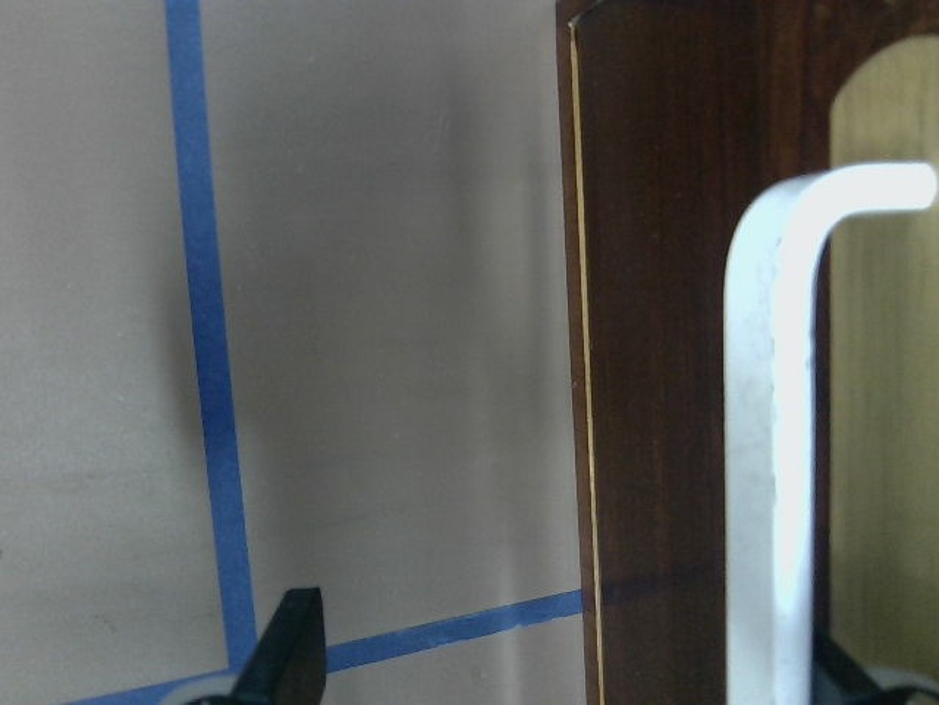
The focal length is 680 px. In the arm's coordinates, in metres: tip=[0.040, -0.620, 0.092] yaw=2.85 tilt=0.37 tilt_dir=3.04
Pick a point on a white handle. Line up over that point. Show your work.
White handle: at (781, 235)
Going straight down, the gripper lands at: (417, 502)
Gap right in the picture ≈ 0.029 m
Gap up in the picture ≈ 0.080 m
Picture right, in the arm's axes = (cos(yaw), sin(yaw)) = (cos(2.85), sin(2.85)) = (-0.958, 0.287)
Picture up, in the arm's axes = (-sin(yaw), cos(yaw)) = (-0.287, -0.958)
Move = gap right · picture right + gap up · picture up = 0.029 · (-0.958, 0.287) + 0.080 · (-0.287, -0.958) = (-0.051, -0.068) m
Target = tip + move = (0.040, -0.620) + (-0.051, -0.068) = (-0.011, -0.688) m
Distance to move = √((-0.051)² + (-0.068)²) = 0.085 m
Lined up before moving (within 0.02 m)? 0.085 ≥ 0.02, so no
